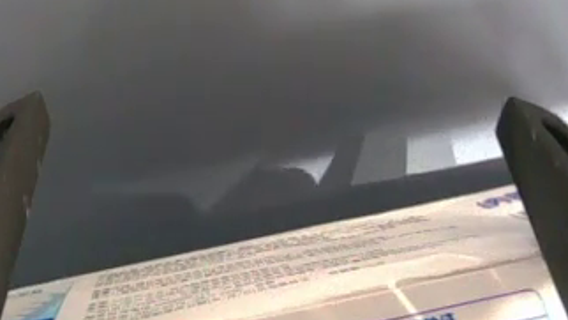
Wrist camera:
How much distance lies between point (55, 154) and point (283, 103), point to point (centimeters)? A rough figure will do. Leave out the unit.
6
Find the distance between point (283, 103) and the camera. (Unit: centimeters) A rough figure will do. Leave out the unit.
16
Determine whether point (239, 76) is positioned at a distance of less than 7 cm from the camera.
Nope.
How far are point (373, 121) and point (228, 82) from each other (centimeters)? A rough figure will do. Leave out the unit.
4
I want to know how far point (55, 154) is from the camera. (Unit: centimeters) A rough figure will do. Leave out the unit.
15
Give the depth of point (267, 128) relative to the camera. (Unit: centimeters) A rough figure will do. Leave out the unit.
16
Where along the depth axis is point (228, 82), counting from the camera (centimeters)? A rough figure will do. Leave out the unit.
16
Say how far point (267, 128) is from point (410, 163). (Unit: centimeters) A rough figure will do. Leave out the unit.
4
